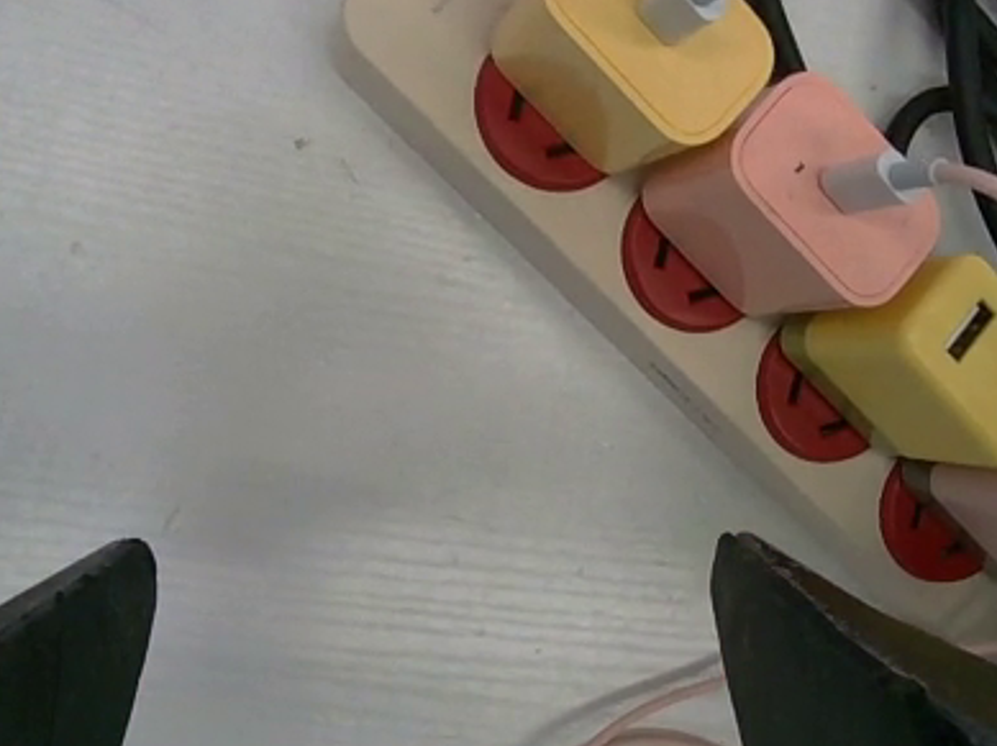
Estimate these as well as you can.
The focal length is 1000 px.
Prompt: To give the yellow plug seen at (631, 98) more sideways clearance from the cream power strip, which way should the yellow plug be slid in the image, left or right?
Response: Right

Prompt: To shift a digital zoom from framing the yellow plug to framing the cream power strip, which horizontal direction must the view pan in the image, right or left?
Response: Left

